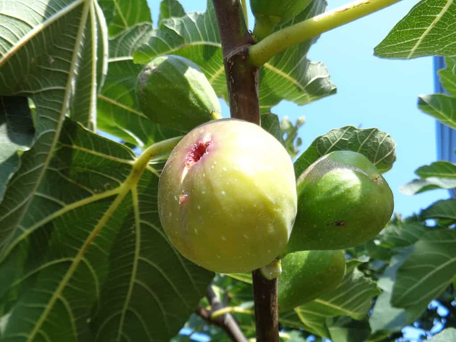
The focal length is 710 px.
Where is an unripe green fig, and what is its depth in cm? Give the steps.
Position in the image: (228, 197)
Endpoints: (225, 120), (231, 272)
Size in pixels = √((231 − 225)² + (272 − 120)²) = 152 px
True size ≈ 5.1 cm
Depth = focal length × true size ÷ size in pixels = 710 × 5.1 ÷ 152 = 23.8 cm
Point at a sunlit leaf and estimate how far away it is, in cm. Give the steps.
Position in the image: (351, 142)
Endpoints: (299, 156), (395, 144)
Size in pixels = √((395 − 299)² + (156 − 144)²) = 97 px
True size ≈ 4.4 cm
Depth = focal length × true size ÷ size in pixels = 710 × 4.4 ÷ 97 = 32.2 cm
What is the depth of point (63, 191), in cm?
34.9
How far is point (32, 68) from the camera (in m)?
0.336
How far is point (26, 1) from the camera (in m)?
0.331
